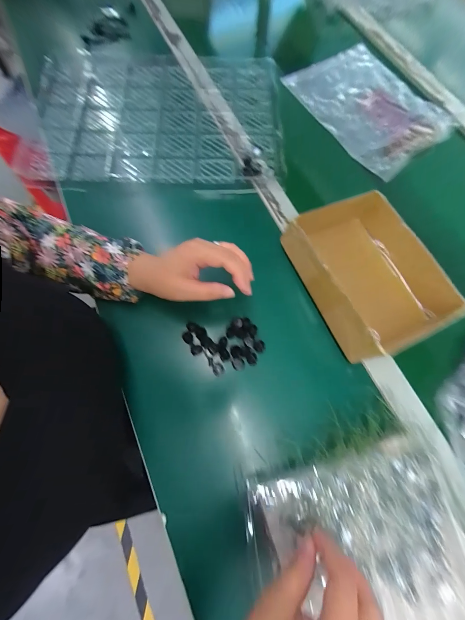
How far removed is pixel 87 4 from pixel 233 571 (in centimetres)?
120.0

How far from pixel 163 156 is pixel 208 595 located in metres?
0.605

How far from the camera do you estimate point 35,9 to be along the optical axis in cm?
68.8

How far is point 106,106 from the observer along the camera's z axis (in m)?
0.461

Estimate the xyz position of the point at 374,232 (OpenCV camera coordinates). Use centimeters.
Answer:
(22.1, -12.0, 36.4)

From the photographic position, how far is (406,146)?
413 millimetres

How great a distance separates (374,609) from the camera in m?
0.167

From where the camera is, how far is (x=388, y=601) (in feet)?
0.718

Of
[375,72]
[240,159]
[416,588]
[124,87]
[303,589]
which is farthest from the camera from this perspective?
[375,72]

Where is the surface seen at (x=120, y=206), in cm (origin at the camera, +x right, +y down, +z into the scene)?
(-21.3, -19.6, 44.4)

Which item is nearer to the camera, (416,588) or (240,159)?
(416,588)

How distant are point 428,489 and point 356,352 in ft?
0.511

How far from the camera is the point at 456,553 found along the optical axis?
24.0 centimetres

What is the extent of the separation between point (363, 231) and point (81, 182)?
47.4cm

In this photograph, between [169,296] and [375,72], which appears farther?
[375,72]

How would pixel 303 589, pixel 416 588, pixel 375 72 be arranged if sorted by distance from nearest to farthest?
pixel 303 589, pixel 416 588, pixel 375 72

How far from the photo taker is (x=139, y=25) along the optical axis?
0.523 m

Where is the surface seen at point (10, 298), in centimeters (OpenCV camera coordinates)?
(-24.9, -1.3, 26.4)

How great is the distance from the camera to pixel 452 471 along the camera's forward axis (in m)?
0.278

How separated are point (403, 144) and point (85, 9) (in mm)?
878

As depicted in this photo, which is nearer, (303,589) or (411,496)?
(303,589)

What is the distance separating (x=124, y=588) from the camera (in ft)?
2.584

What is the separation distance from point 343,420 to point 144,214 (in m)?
0.475
